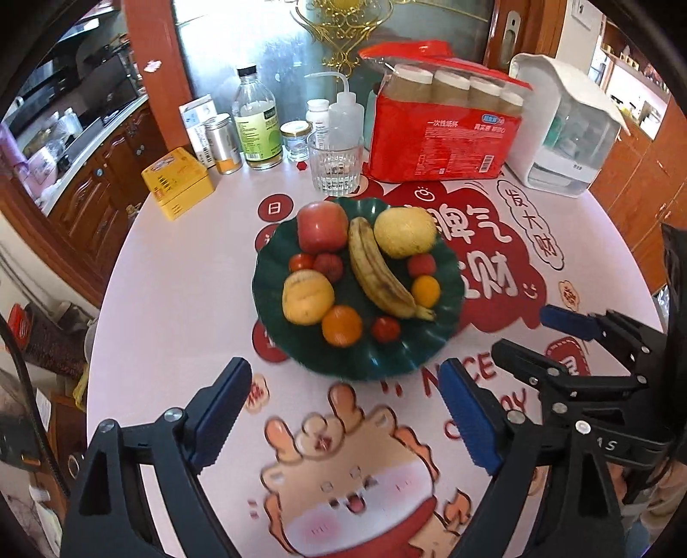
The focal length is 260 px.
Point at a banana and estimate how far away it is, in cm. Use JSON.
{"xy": [380, 285], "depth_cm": 26.3}
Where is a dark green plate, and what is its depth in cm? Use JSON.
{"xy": [370, 359], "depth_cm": 25.3}
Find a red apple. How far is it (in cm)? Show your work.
Location: (323, 221)
Edges: (297, 229), (347, 226)
Size in pixels = sqrt((347 - 297)^2 + (229 - 226)^2) = 50 px
True size ≈ 5.7 cm
Depth = focal length * true size / size in pixels = 260 * 5.7 / 50 = 29.6 cm
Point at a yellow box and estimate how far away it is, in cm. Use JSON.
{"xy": [177, 181], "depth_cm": 35.5}
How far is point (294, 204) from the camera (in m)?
0.381
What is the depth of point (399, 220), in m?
0.278
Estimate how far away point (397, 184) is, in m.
0.406
